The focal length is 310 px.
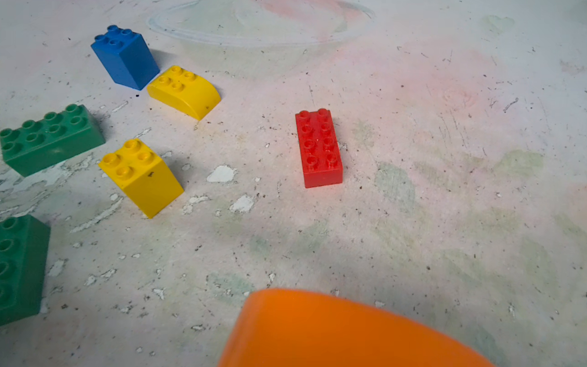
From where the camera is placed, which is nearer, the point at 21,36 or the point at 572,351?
the point at 572,351

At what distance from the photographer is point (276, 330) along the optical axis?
65mm

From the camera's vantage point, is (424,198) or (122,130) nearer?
(424,198)

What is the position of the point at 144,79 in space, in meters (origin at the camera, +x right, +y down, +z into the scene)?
(-0.152, -0.100, 0.358)

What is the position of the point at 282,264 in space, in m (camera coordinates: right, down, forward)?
(-0.006, 0.056, 0.227)

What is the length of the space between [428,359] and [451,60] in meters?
0.37

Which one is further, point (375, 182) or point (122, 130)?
point (122, 130)

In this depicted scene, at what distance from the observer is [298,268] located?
0.22 m

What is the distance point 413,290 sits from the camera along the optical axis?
0.20 meters

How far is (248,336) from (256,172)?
0.713 feet

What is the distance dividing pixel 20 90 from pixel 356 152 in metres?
0.35

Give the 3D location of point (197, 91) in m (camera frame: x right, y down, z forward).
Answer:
(-0.089, -0.082, 0.321)

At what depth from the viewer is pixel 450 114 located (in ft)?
0.98

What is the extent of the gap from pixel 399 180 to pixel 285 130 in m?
0.12

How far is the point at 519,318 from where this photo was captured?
0.18 m

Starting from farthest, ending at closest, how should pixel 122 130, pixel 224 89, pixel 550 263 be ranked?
pixel 224 89, pixel 122 130, pixel 550 263

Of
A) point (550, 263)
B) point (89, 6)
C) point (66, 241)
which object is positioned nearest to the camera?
point (550, 263)

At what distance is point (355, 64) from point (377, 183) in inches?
6.30

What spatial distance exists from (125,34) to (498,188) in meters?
0.38

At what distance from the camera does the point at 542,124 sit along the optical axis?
280mm

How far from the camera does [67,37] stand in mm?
425

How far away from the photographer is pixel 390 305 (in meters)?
0.20

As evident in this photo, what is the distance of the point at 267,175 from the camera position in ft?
0.91
